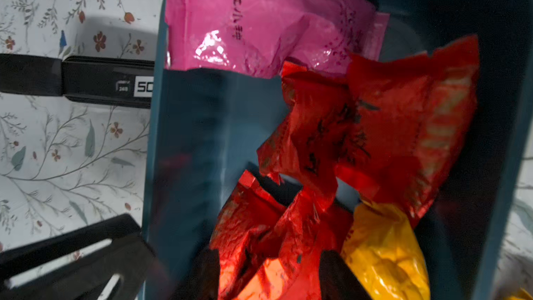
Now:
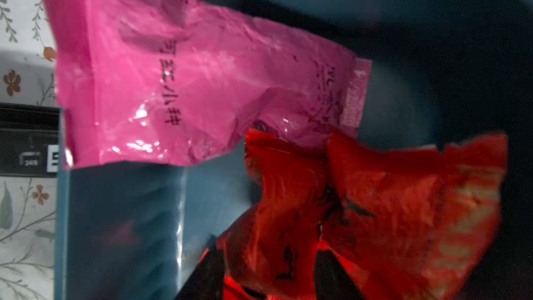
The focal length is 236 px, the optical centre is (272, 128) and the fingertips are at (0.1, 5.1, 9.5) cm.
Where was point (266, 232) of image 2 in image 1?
[297, 131]
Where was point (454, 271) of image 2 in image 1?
[440, 151]
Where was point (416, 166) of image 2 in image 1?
[412, 71]
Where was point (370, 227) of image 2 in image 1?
[376, 118]
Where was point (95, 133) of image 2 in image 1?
[184, 45]
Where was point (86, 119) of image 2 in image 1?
[180, 35]
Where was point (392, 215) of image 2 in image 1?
[392, 107]
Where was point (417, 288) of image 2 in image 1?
[412, 177]
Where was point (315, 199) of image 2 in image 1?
[335, 113]
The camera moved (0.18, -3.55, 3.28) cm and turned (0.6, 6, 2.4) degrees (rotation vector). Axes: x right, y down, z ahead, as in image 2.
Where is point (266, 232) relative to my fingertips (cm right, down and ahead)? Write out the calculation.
Match in image 1: (297, 131)
Lens distortion: small
With the camera's turn undone = (297, 131) rotated by (-0.6, -6, -2.4) degrees = (272, 133)
Parallax in y = 133 - 232 = -99 px
Pixels from centre = 133 - 128 = 5 px
Depth = (focal length * move down - pixels from centre * move ahead) / parallax = (236 * (-3.55) - 5 * 3.28) / (-99) = (-837.8 - 16.4) / (-99) = -854.2 / (-99) = 8.6 cm
Right of the camera ≈ -0.2 cm
Down from the camera ≈ 3.6 cm
Offset = (right, down, depth) - fingertips = (-0.2, 3.6, 8.6) - (0.1, 5.1, 9.5) = (-0.3, -1.5, -0.9) cm
Would the fingertips close on that exact spot? maybe
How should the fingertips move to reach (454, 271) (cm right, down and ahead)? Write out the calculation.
Match in image 1: (440, 151)
Lens distortion: small
With the camera's turn undone = (440, 151) rotated by (-0.6, -6, -2.4) degrees = (406, 146)
Parallax in y = 146 - 271 = -125 px
Pixels from centre = 146 - 128 = 18 px
Depth = (focal length * move down - pixels from centre * move ahead) / parallax = (236 * (-3.55) - 18 * 3.28) / (-125) = (-837.8 - 59.04) / (-125) = -896.84 / (-125) = 7.2 cm
Right of the camera ≈ 5.6 cm
Down from the camera ≈ 4.1 cm
Offset = (right, down, depth) - fingertips = (5.6, 4.1, 7.2) - (0.1, 5.1, 9.5) = (5.5, -1.0, -2.3) cm
Would the fingertips close on that exact spot? no
